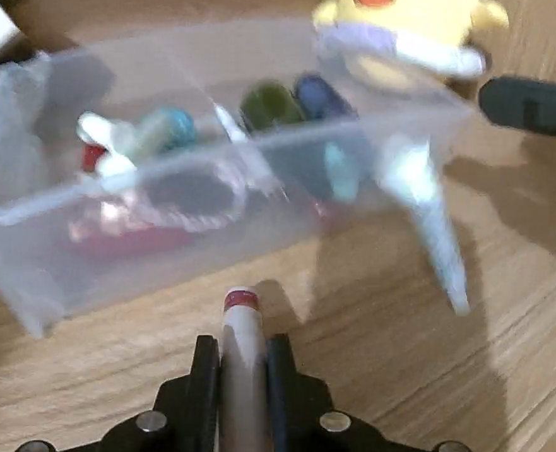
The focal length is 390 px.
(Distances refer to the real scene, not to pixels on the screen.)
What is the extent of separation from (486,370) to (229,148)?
6.40 inches

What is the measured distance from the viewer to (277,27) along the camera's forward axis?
280 mm

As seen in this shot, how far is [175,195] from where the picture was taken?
145mm

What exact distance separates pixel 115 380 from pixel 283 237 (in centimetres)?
11.1

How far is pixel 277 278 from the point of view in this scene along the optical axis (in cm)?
19.8

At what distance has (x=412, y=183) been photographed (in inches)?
9.10

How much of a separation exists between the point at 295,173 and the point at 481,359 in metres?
0.133

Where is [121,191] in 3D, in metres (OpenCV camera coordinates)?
(-0.055, -0.013, 0.129)

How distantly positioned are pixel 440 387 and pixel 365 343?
0.044 metres

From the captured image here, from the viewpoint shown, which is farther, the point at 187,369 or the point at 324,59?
the point at 324,59

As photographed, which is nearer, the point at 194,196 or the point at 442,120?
the point at 194,196

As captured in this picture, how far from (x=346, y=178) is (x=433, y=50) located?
0.182 m

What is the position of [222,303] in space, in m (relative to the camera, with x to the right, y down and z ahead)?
(-0.027, 0.037, 0.183)

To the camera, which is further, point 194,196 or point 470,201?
point 470,201

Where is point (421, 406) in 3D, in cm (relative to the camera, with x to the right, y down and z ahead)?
(6.6, 7.9, 15.3)

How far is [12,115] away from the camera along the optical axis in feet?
0.639

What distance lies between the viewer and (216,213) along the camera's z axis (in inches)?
6.50

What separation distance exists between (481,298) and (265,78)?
0.234 m

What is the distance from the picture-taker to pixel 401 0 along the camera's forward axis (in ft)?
0.947

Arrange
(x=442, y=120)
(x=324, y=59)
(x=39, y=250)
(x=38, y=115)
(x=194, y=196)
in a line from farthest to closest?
(x=324, y=59) > (x=38, y=115) > (x=442, y=120) > (x=194, y=196) > (x=39, y=250)

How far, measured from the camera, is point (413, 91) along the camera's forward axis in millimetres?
239

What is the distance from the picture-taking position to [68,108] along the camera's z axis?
238 mm

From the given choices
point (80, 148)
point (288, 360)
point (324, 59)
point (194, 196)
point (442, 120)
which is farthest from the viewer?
point (324, 59)
